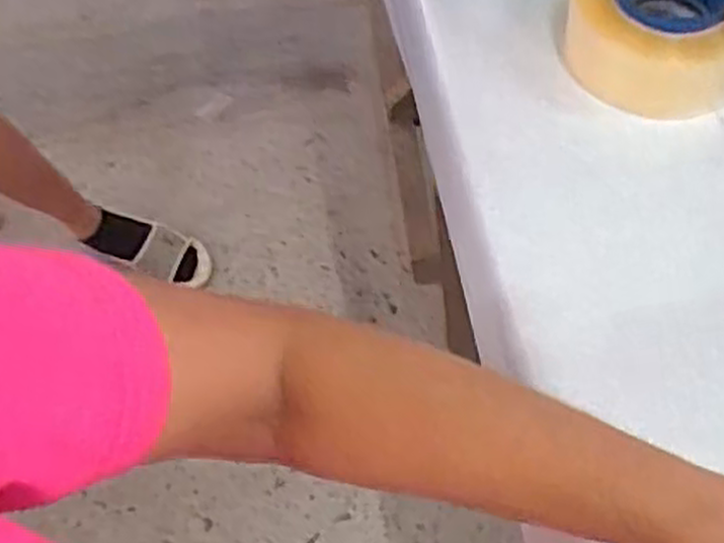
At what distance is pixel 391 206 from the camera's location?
134.9cm

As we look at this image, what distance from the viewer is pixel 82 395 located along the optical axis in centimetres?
26.9

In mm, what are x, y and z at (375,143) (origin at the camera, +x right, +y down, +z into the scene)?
(27, -211, 1358)

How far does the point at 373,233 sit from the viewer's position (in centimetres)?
138.6

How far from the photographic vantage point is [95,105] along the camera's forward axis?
1.58 metres

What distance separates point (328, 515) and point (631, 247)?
0.82 meters

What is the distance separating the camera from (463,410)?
302 mm

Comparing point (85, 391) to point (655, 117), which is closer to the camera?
point (85, 391)

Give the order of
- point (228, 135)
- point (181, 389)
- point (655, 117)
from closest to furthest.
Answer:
1. point (181, 389)
2. point (655, 117)
3. point (228, 135)

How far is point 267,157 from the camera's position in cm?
145.6

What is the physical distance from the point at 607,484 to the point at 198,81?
1.37 metres

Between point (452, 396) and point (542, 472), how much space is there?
44mm

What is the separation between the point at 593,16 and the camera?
499 millimetres

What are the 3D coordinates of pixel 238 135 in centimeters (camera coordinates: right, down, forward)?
(-21.0, -23.9, 148.5)

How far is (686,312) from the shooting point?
431mm

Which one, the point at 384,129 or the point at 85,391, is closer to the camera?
the point at 85,391

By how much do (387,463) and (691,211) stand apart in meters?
0.26

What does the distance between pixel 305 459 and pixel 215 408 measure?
0.137 ft

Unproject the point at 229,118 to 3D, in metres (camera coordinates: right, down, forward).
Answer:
(-0.227, -0.271, 1.500)

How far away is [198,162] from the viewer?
1.49m

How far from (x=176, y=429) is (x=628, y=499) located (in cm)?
17.7

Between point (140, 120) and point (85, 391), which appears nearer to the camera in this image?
point (85, 391)

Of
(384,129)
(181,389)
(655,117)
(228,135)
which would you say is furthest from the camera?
(228,135)
